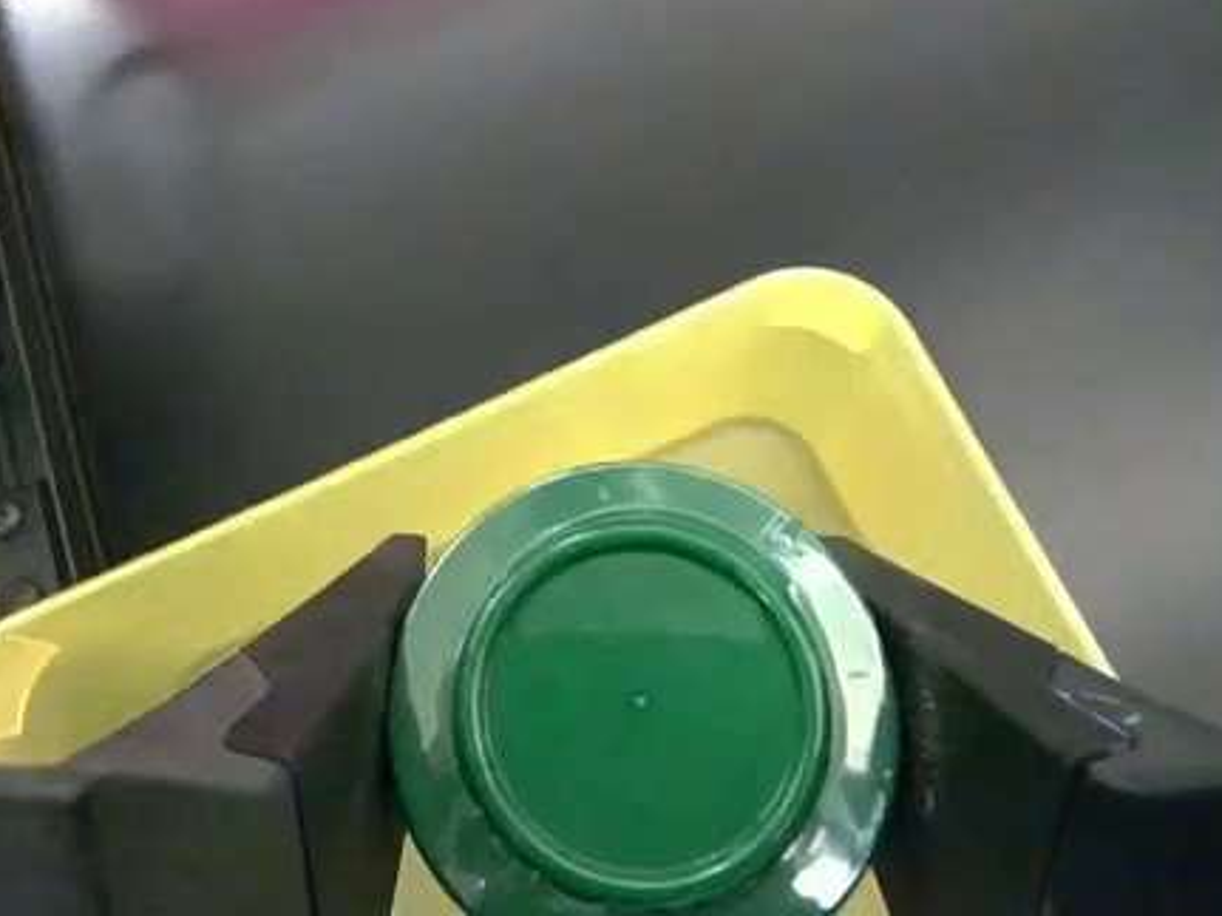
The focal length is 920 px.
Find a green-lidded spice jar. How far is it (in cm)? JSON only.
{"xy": [647, 747], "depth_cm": 7.7}
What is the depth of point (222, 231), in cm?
25.4
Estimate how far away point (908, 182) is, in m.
0.235
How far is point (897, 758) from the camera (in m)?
0.081
